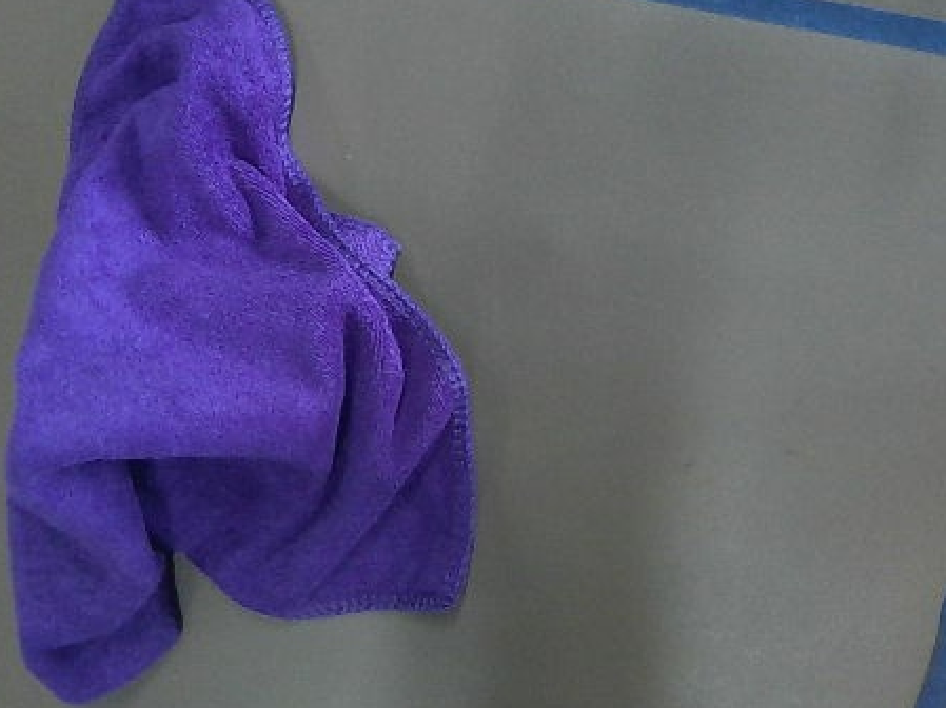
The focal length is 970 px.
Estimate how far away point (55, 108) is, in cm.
35.1
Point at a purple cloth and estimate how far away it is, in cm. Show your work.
Location: (239, 401)
Opposite edges: (27, 330), (410, 301)
Apparent span = sqrt((410 - 27)**2 + (330 - 301)**2) = 384 px
Actual span ~ 11.2 cm
Distance = focal length * actual span / apparent span = 970 * 11.2 / 384 = 28.3 cm
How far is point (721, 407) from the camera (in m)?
0.32
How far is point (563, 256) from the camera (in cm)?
32.4
